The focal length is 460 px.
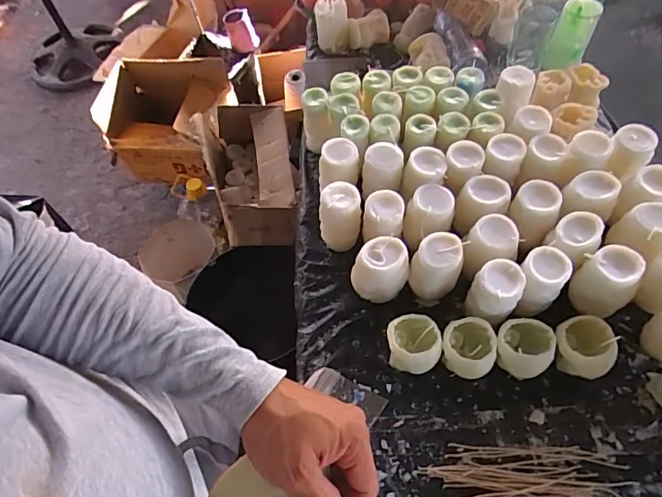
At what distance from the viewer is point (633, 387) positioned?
62.9cm

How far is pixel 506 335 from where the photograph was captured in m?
0.629

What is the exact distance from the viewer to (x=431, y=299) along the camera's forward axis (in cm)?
70.5

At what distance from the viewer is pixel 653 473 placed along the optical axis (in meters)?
0.573

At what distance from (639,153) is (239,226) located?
0.809 metres

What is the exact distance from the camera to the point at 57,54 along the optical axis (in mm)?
2000

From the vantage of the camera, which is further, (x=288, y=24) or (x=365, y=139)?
(x=288, y=24)

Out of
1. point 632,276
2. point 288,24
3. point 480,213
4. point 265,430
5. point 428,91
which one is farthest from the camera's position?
point 288,24

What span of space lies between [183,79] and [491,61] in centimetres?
90.2

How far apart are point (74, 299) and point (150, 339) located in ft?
0.203

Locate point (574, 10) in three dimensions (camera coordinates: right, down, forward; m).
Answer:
(0.465, -0.455, 0.904)

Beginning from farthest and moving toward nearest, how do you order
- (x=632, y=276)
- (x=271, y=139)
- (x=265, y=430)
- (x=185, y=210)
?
(x=185, y=210), (x=271, y=139), (x=632, y=276), (x=265, y=430)

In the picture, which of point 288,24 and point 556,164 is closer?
point 556,164

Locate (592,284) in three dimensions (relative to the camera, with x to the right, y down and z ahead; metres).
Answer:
(0.353, 0.049, 0.628)

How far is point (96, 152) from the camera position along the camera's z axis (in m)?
1.730

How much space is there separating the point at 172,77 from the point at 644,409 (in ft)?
4.673

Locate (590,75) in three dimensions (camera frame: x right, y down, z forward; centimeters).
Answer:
(47.4, -31.4, 85.8)

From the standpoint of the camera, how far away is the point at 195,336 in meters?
0.350

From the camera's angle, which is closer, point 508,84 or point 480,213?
point 480,213

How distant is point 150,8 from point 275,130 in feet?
4.636

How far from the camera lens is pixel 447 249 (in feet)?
2.112

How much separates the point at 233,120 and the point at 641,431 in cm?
116.6

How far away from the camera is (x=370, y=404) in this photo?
0.635 meters
